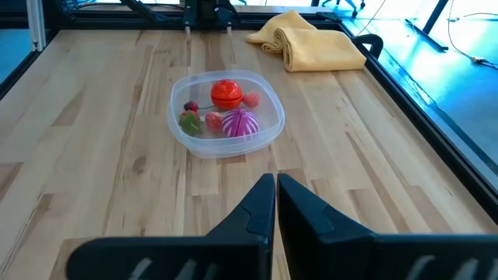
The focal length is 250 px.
[request] Which horizontal direction in the frame should the gripper slide to line up with the pink dragon fruit at pixel (x=239, y=124)?
[reply] Left.
[request] Straight-line distance from the fingertips of the gripper to the red-pink fruit at pixel (x=213, y=116): greater than 17 centimeters? Write 1 for yes and 0 for no.
[reply] 1
[request] Is 40 centimeters forward too far, in the sense that the gripper's fingertips would go past the pink dragon fruit at pixel (x=239, y=124)? Write 1 for yes and 0 for no.
[reply] 1
